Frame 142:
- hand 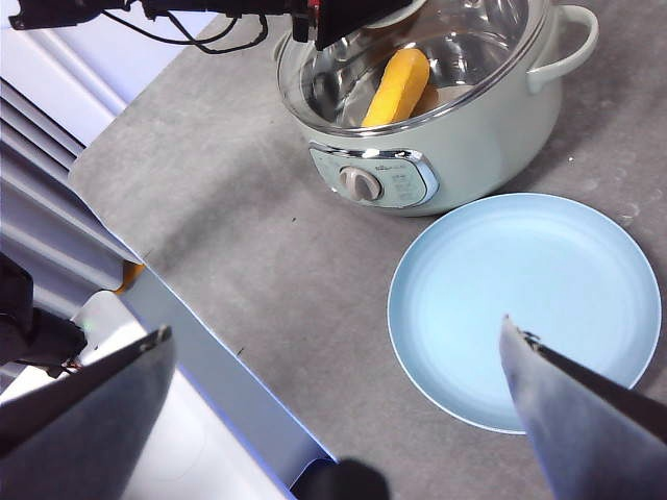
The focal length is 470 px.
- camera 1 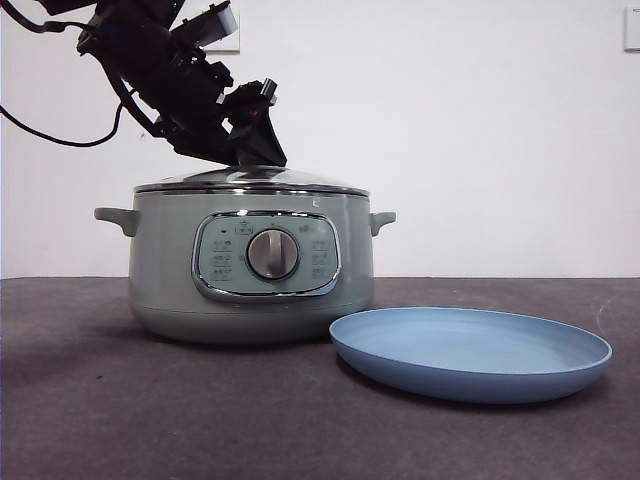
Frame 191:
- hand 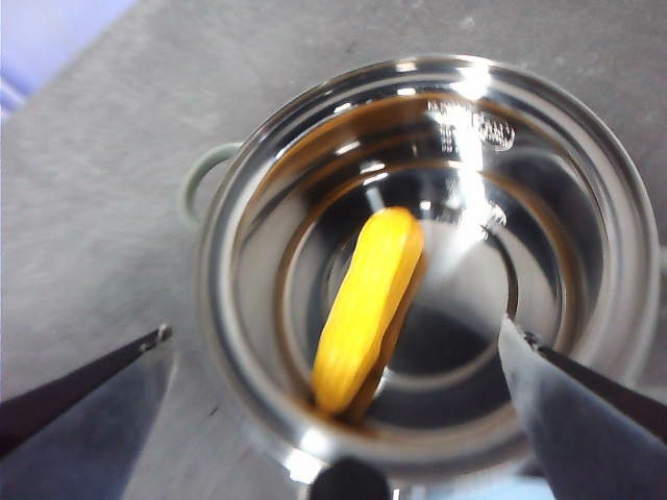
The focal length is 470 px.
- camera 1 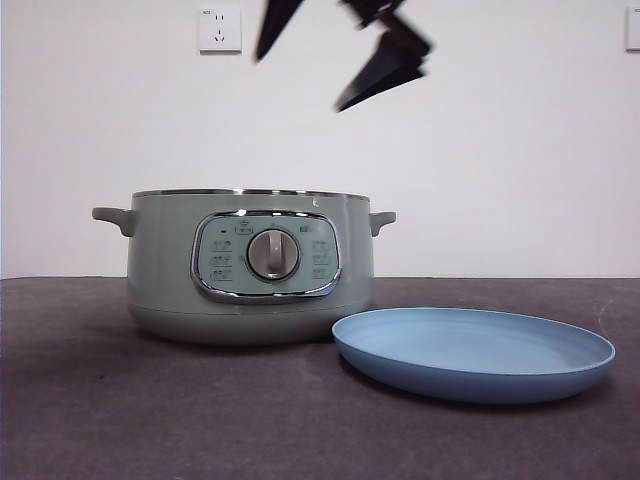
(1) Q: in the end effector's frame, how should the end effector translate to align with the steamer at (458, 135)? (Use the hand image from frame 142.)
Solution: To point right at the steamer at (458, 135), I need to shift 3.6 inches to the right and 0.9 inches up.
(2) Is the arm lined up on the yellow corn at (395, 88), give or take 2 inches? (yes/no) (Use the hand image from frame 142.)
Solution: No.
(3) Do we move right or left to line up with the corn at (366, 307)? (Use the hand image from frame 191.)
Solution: The lateral correction needed for the corn at (366, 307) is to the right.
